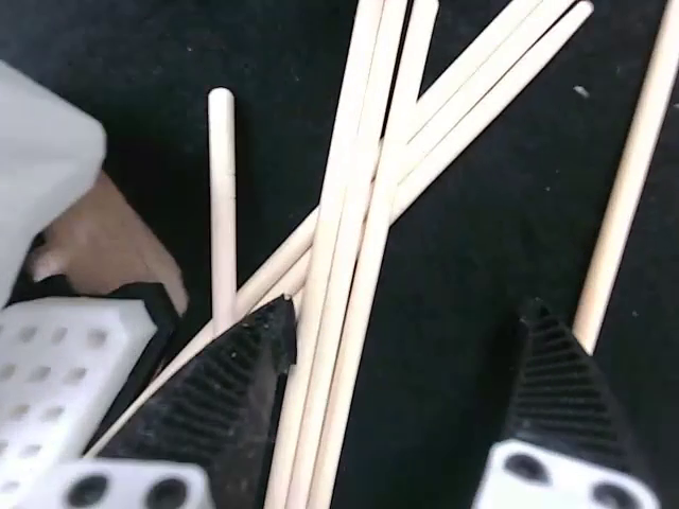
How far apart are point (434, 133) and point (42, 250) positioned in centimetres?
11.2

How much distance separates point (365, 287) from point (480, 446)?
0.167 feet

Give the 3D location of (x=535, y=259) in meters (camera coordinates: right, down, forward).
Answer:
(0.052, 0.003, 0.123)

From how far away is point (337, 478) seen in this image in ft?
0.425

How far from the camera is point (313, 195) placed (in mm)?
128

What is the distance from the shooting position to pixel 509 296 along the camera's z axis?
0.408ft

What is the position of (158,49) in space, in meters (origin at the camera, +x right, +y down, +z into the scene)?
(-0.047, -0.053, 0.130)

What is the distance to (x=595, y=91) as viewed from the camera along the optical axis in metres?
0.120

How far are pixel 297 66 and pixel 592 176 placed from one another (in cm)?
8.0

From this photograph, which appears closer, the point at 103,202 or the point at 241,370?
the point at 241,370

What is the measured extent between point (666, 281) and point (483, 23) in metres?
0.079

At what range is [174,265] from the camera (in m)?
0.132

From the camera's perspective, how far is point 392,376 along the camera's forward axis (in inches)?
5.03

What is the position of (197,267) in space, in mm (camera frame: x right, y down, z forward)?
(-37, 6, 131)

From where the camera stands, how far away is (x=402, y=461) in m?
0.128

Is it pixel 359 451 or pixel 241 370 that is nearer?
pixel 241 370

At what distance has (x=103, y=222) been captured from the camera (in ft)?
0.437

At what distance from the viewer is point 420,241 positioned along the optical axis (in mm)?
126

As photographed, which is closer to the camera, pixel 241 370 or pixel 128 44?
pixel 241 370

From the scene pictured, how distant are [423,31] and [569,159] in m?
0.049

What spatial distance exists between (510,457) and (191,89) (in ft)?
0.372
